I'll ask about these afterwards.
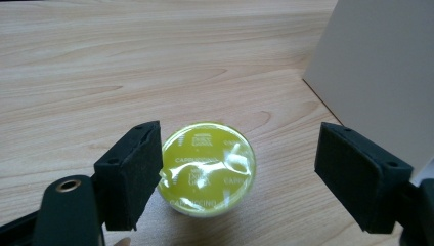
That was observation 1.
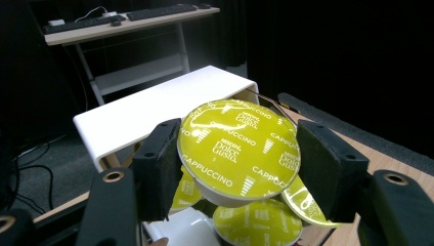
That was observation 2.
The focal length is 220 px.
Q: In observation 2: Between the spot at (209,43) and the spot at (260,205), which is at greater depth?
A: spot at (209,43)
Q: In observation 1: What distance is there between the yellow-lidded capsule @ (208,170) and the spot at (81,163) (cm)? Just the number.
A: 9.8
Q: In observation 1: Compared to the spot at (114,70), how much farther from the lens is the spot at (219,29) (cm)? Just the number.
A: 6.2
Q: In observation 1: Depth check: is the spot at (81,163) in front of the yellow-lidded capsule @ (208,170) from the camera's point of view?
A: no
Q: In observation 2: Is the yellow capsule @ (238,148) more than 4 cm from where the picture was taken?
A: yes
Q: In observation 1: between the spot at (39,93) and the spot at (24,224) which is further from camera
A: spot at (39,93)
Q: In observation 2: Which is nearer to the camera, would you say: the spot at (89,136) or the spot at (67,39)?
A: spot at (89,136)
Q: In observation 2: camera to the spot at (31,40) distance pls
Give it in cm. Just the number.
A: 112.0
